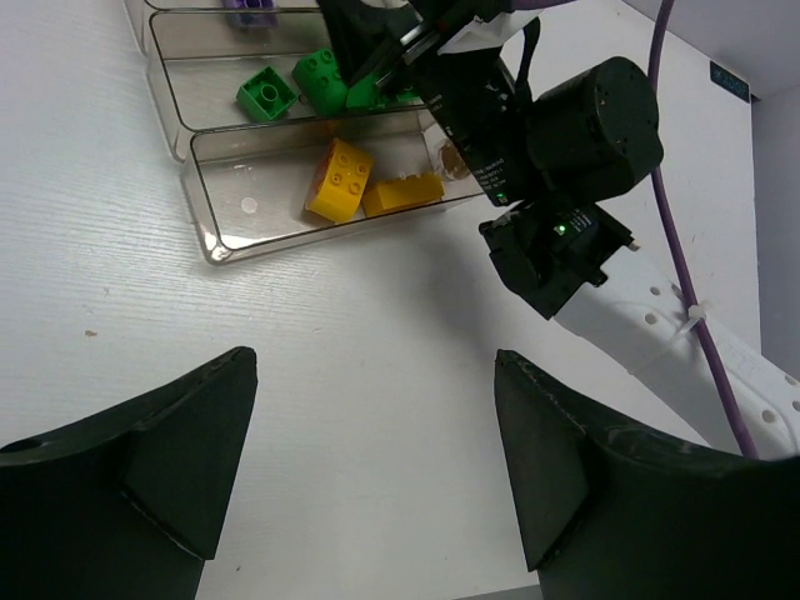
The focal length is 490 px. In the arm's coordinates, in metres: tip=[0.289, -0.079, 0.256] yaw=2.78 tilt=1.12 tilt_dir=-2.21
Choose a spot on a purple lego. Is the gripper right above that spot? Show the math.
Purple lego: at (248, 21)
Going straight down, the gripper lands at: (218, 372)
Offset right in the image ~ -0.006 m (measured in the arm's xy plane; from this camera angle, the point appears right of the landing spot)
Offset up in the image ~ 0.244 m
Image right, in the arm's axes = (cos(yaw), sin(yaw)) = (cos(2.78), sin(2.78)) = (-0.935, 0.354)
Image up, in the arm's axes = (-sin(yaw), cos(yaw)) = (-0.354, -0.935)
Move = offset right * image right + offset up * image up = -0.006 * (-0.935, 0.354) + 0.244 * (-0.354, -0.935) = (-0.081, -0.230) m
New position = tip + move = (0.289, -0.079) + (-0.081, -0.230) = (0.208, -0.309) m
Distance to move = sqrt((-0.081)**2 + (-0.230)**2) = 0.244 m
Lined up (within 0.02 m)? 0.244 >= 0.02, so no
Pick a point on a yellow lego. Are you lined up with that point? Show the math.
Yellow lego: at (343, 174)
Going straight down, the gripper lands at: (218, 372)
Offset right in the image ~ 0.074 m
Offset up in the image ~ 0.150 m
Image right, in the arm's axes = (cos(yaw), sin(yaw)) = (cos(2.78), sin(2.78)) = (-0.935, 0.354)
Image up, in the arm's axes = (-sin(yaw), cos(yaw)) = (-0.354, -0.935)
Move = offset right * image right + offset up * image up = 0.074 * (-0.935, 0.354) + 0.150 * (-0.354, -0.935) = (-0.122, -0.114) m
New position = tip + move = (0.289, -0.079) + (-0.122, -0.114) = (0.167, -0.193) m
Distance to move = sqrt((-0.122)**2 + (-0.114)**2) = 0.167 m
Lined up (within 0.02 m)? 0.167 >= 0.02, so no
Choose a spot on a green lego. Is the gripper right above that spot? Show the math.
Green lego: at (265, 96)
Going straight down, the gripper lands at: (218, 372)
Offset right in the image ~ 0.018 m
Offset up in the image ~ 0.212 m
Image right, in the arm's axes = (cos(yaw), sin(yaw)) = (cos(2.78), sin(2.78)) = (-0.935, 0.354)
Image up, in the arm's axes = (-sin(yaw), cos(yaw)) = (-0.354, -0.935)
Move = offset right * image right + offset up * image up = 0.018 * (-0.935, 0.354) + 0.212 * (-0.354, -0.935) = (-0.092, -0.192) m
New position = tip + move = (0.289, -0.079) + (-0.092, -0.192) = (0.197, -0.271) m
Distance to move = sqrt((-0.092)**2 + (-0.192)**2) = 0.213 m
Lined up (within 0.02 m)? 0.213 >= 0.02, so no
